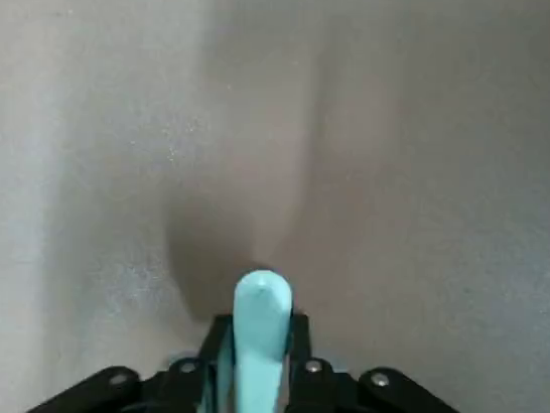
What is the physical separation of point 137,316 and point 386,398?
0.334 feet

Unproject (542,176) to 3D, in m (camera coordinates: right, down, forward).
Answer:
(0.098, -0.011, 0.139)

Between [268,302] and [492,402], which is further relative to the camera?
[492,402]

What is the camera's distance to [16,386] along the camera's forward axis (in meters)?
0.163

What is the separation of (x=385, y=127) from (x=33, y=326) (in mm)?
156

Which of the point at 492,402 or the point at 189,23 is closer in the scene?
the point at 189,23

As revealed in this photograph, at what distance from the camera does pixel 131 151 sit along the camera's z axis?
5.50 inches

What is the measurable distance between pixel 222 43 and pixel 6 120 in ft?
0.263

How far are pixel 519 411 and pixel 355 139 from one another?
13.8 centimetres

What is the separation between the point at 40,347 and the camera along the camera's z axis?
15.9 centimetres

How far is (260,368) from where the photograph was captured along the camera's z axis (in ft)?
0.477

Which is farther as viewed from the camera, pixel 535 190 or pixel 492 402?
pixel 492 402

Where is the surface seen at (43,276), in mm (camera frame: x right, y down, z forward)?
(-89, 27, 151)

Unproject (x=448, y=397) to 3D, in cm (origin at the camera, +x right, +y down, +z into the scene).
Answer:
(7.3, 8.1, 16.2)

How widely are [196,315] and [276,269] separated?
0.121ft

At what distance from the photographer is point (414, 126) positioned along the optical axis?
13.6cm

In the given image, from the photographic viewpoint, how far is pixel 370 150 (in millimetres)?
138

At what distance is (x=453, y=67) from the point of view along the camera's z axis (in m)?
0.131

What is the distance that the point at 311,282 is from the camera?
0.150 meters

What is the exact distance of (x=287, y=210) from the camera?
144 millimetres

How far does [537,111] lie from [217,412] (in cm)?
14.8
